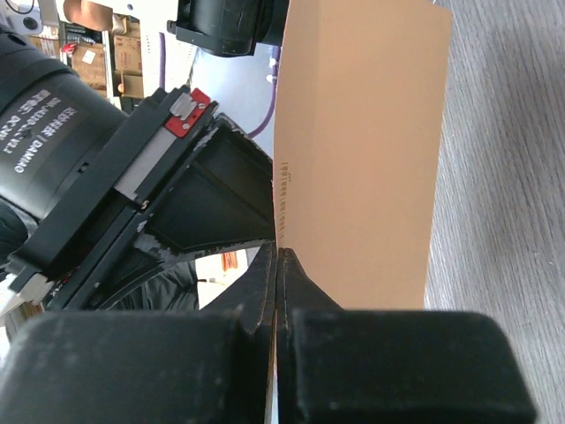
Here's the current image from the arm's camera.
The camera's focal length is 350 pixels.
When the spot at pixel x=399, y=147 and the spot at pixel x=163, y=106 are compared by camera distance, the farther is the spot at pixel x=399, y=147.
When the spot at pixel x=169, y=159 and the spot at pixel x=93, y=355 are compared by camera distance, the farther is the spot at pixel x=169, y=159.
The Euclidean distance from the spot at pixel x=284, y=190 to the spot at pixel x=93, y=355 measures 5 inches.
